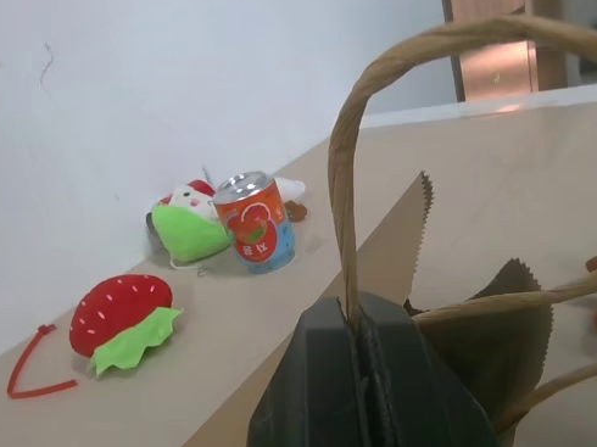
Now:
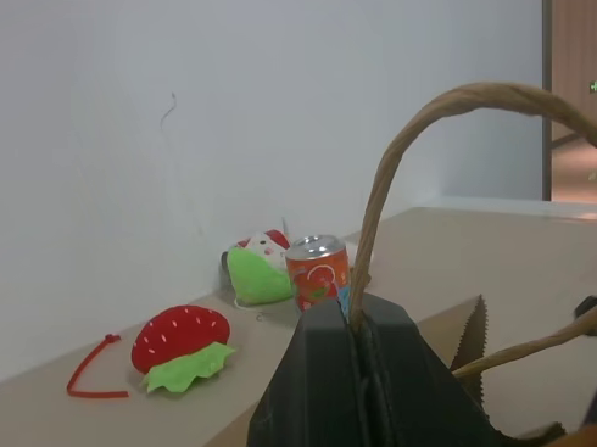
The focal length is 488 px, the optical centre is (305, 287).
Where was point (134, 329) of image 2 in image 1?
[68, 314]
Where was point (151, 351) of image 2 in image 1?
[91, 331]
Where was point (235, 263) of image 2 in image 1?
[162, 223]
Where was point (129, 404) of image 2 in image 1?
[80, 393]
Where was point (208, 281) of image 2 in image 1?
[138, 248]
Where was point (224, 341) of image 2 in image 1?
[168, 304]
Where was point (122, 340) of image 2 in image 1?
[58, 328]
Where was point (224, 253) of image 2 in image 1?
[148, 215]
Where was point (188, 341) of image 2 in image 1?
[129, 312]
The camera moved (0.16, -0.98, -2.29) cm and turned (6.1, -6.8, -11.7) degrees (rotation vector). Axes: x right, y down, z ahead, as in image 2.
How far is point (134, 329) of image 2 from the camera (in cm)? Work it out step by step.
Same point in image 1: (68, 314)
Lens distortion: small
Corrected for the turn = (68, 314) rotated by (-6.1, 6.8, 11.7) degrees = (129, 323)
Disparity in y = 323 - 329 = -6 px, too small to triangulate
Depth by eye ≈ 56.8 cm
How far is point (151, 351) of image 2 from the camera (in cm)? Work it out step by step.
Same point in image 1: (91, 331)
Lens distortion: small
Corrected for the turn = (91, 331) rotated by (-6.1, 6.8, 11.7) degrees = (145, 343)
Disparity in y = 343 - 351 = -8 px, too small to triangulate
Depth by eye ≈ 43.9 cm
